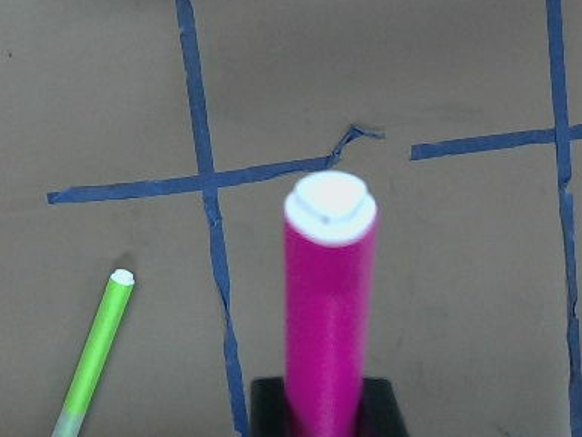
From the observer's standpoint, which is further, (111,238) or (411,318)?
(411,318)

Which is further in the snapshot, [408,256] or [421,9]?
[408,256]

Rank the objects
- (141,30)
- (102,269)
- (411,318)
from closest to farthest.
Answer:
(141,30), (102,269), (411,318)

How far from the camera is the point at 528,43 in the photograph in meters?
0.454

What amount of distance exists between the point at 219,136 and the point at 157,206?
6.0 centimetres

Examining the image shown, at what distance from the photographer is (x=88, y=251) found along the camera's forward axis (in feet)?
1.473

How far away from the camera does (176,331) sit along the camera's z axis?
46.7 centimetres

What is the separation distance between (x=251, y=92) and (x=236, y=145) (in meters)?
0.035

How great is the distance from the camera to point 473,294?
1.597ft

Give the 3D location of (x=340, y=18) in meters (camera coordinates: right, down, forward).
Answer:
(0.032, -0.127, 0.437)

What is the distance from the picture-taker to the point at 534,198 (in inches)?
18.80

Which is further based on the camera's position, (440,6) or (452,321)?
(452,321)

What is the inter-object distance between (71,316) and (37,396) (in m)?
0.059

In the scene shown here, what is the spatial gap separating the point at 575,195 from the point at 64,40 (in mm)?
351

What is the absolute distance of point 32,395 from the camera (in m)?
0.465

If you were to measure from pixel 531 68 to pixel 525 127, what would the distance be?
0.039m

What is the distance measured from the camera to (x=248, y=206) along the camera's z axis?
1.494 feet

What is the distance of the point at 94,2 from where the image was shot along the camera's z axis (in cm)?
41.7

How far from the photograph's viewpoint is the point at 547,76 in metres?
0.460

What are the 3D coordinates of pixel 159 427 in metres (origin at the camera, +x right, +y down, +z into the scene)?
(-0.089, 0.140, 0.480)

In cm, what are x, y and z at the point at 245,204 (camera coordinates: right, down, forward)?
(-3.0, -0.9, 45.5)

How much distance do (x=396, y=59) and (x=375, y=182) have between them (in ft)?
0.265

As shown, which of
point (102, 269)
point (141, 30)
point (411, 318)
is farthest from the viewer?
point (411, 318)
